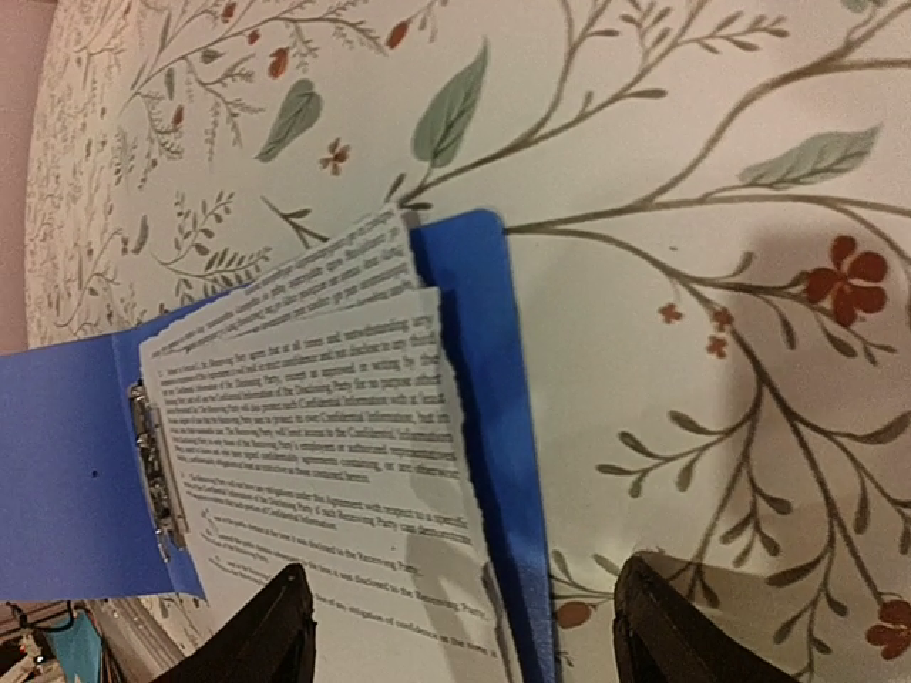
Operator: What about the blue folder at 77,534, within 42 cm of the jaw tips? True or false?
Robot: true
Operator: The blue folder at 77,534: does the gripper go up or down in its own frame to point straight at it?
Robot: down
